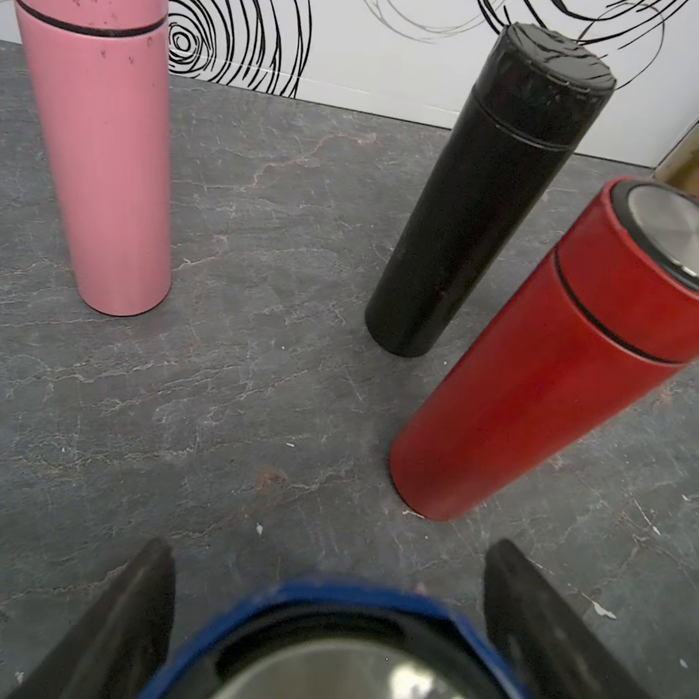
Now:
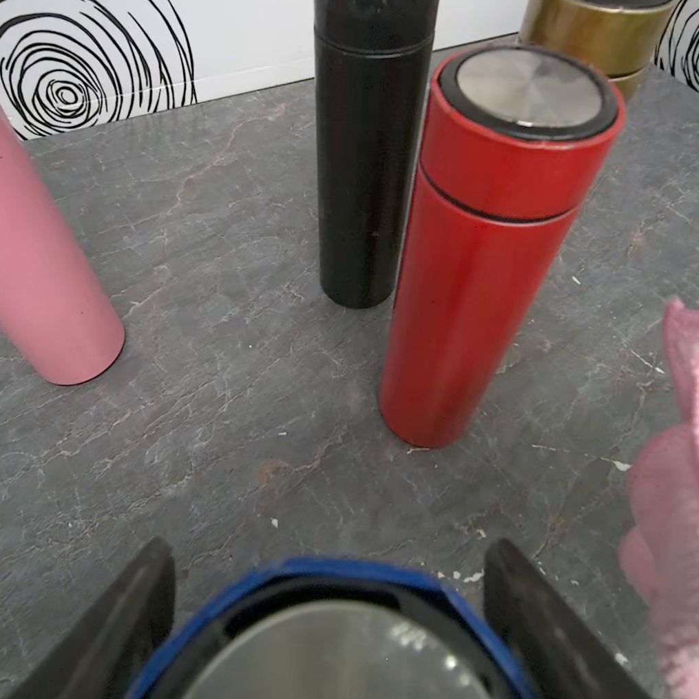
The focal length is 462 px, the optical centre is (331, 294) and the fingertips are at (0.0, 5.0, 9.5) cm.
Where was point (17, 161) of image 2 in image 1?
[160, 93]
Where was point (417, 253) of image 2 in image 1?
[507, 334]
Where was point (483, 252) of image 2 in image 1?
[581, 362]
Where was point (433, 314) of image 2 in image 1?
[494, 396]
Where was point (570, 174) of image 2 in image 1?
out of view
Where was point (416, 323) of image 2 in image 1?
[471, 397]
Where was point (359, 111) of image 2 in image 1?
[482, 181]
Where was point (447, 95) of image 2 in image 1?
[617, 212]
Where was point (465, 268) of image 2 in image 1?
[554, 369]
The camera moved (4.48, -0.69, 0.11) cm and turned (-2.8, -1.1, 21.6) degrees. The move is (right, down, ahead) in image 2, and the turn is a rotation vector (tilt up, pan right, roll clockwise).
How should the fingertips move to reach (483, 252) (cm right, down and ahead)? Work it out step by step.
Match in image 1: (581, 362)
Lens distortion: small
Without the rotation = (581, 362) rotated by (2.8, 1.1, -21.6) degrees = (596, 241)
Shift in x = 596 - 483 = 113 px
Pixels from centre = 596 - 331 = 265 px
Depth = (focal length * move right - pixels from centre * move ahead) / shift = (462 * 4.48 - 265 * 0.11) / 113 = (2069.76 - 29.15) / 113 = 2040.61 / 113 = 18.1 cm
Right of the camera: about 6.0 cm
Down from the camera: about -1.5 cm
From the fingertips = (right, down, depth) - fingertips = (6.0, -1.5, 18.1) - (0.0, 5.0, 9.5) = (6.0, -6.5, 8.6) cm
Between the fingers? no
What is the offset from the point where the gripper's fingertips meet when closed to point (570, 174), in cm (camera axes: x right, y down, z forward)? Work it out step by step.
Match in image 1: out of view, so can't triangulate
Depth: about 14.7 cm
Right of the camera: about 7.6 cm
Down from the camera: about -3.6 cm
From the fingertips = (right, down, depth) - fingertips = (7.6, -3.6, 14.7) - (0.0, 5.0, 9.5) = (7.6, -8.6, 5.2) cm
Between the fingers? no
